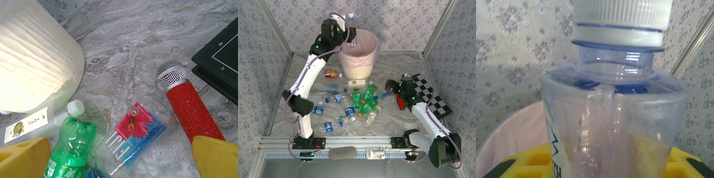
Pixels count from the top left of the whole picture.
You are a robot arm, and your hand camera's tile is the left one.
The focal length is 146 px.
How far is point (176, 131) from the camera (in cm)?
21.8
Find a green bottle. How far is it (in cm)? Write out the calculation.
Pixel: (70, 148)
Edges: (55, 146), (88, 157)
Size in the image = √((88 − 55)² + (157 − 146)²) = 35 px
Physical size ≈ 5.7 cm
Depth = focal length × physical size / size in the image = 146 × 5.7 / 35 = 23.8 cm
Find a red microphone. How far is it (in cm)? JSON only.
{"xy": [189, 108], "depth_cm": 18.4}
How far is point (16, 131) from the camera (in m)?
0.290
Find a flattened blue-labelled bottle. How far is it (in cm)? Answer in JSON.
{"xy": [130, 137], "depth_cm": 19.2}
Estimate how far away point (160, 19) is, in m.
0.300
